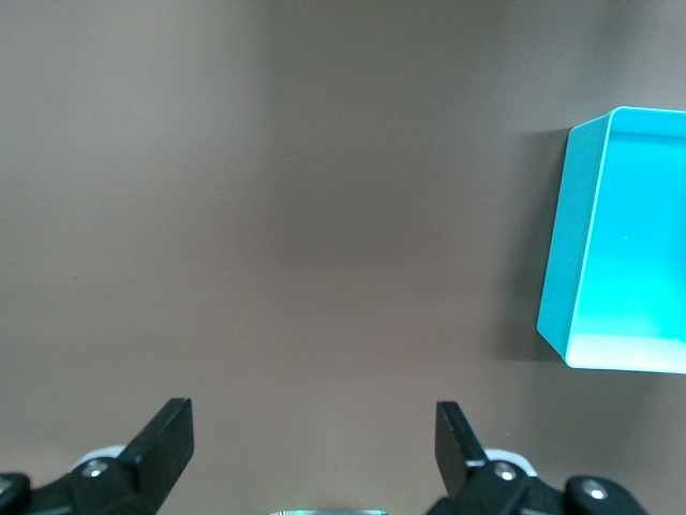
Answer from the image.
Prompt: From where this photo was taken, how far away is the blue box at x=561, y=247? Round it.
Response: Estimated at 57 centimeters.

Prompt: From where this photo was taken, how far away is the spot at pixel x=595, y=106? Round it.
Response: Estimated at 56 centimeters.

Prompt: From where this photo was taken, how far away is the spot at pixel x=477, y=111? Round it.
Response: Estimated at 56 centimeters.

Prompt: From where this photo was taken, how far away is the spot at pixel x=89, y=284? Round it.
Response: Estimated at 60 centimeters.

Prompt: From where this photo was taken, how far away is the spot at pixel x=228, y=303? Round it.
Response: Estimated at 61 centimeters.

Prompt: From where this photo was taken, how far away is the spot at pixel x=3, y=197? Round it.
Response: Estimated at 57 centimeters.

